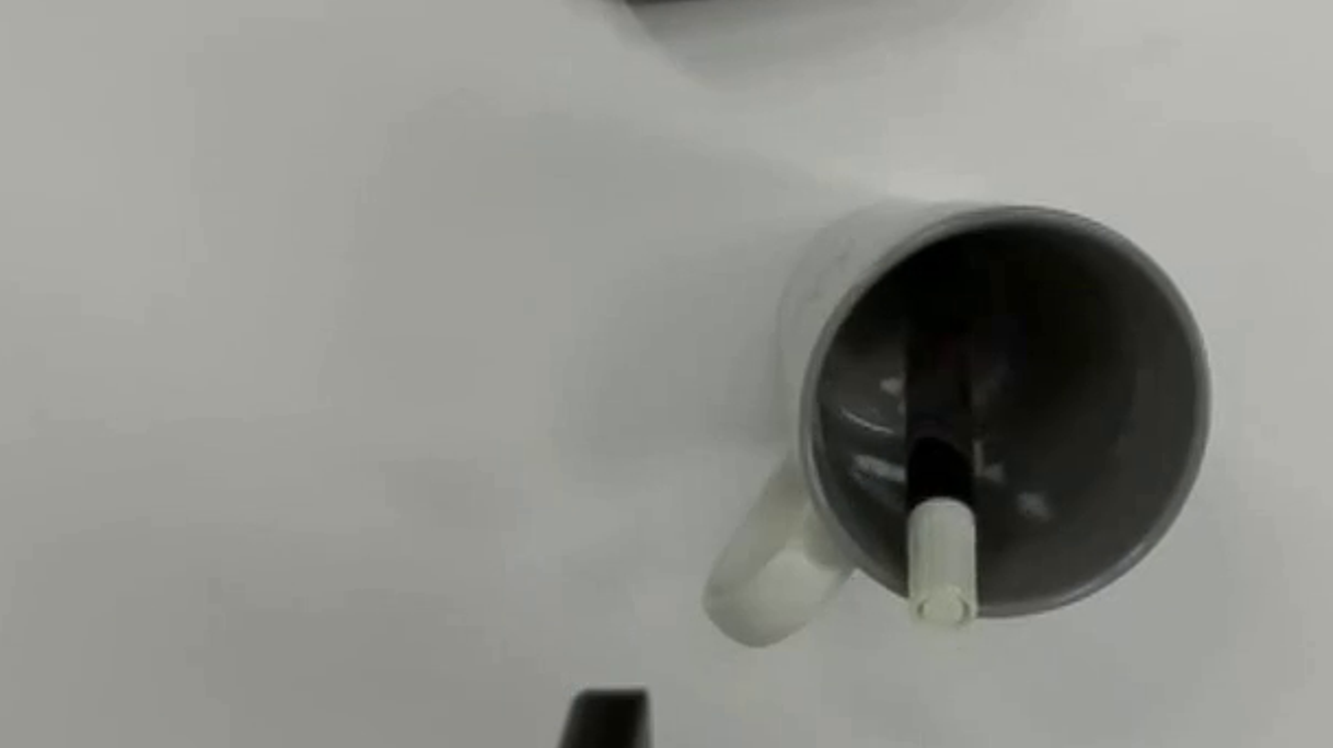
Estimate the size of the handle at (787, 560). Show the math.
Actual size ≈ 3.5 cm
Edges: (735, 640), (819, 512)
Size in the image = √((819 - 735)² + (640 - 512)²) = 153 px
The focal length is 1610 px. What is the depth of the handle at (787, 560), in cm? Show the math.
Distance from the camera = focal length · actual size / size in the image = 1610 · 3.5 / 153 = 36.8 cm
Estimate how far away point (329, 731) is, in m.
0.460
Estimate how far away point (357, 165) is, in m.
0.417
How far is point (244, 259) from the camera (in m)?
0.421
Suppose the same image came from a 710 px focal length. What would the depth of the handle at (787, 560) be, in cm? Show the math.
Distance from the camera = focal length · actual size / size in the image = 710 · 3.5 / 153 = 16.2 cm
